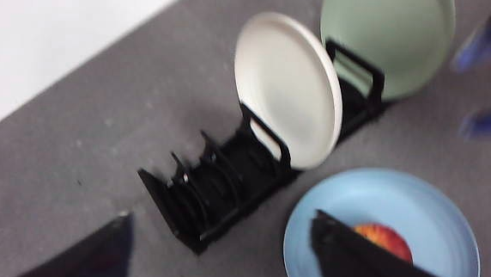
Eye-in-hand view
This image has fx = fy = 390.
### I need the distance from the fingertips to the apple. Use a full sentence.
The straight-line distance between the gripper tips and the apple is 12.6 inches.

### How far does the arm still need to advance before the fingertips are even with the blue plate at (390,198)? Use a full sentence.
To be level with the blue plate, the gripper must still advance 12.2 inches.

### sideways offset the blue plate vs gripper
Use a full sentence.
The left/right displacement of the blue plate relative to the tool tip is 8.1 inches right.

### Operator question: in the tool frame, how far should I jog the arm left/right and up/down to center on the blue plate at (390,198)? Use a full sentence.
The alignment correction needed for the blue plate at (390,198) in the gripper's frame is 8.1 inches right and 6.2 inches down.

